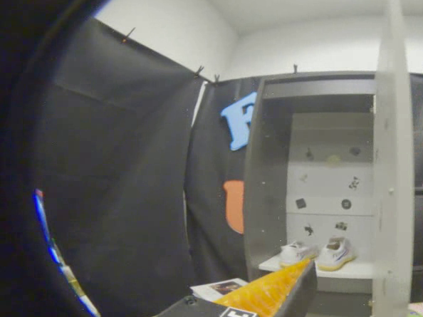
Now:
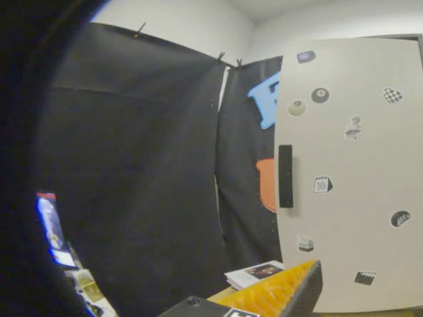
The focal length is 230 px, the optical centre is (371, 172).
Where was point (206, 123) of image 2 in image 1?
[179, 139]
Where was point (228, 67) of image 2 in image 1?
[205, 82]
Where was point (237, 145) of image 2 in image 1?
[207, 164]
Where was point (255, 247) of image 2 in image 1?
[220, 264]
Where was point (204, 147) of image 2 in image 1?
[175, 162]
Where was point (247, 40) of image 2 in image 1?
[228, 55]
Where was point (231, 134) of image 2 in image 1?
[201, 152]
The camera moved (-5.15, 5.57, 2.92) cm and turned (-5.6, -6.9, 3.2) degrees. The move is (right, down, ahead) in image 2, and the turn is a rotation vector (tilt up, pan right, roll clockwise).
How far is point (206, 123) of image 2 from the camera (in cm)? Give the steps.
In image 1: (179, 139)
Lens distortion: too large to triangulate
Depth by eye ~ 93.7 cm
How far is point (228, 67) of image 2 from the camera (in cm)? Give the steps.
In image 1: (205, 82)
Lens distortion: too large to triangulate
Depth by eye ~ 105.8 cm
